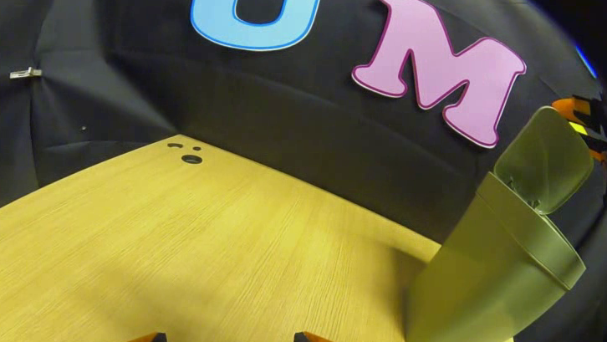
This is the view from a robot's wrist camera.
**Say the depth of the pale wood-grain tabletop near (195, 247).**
Around 0.368 m

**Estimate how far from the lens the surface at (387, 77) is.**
Around 0.525 m

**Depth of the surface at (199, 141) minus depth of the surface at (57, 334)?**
Around 0.616 m

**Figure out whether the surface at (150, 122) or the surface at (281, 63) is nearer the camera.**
The surface at (281, 63)

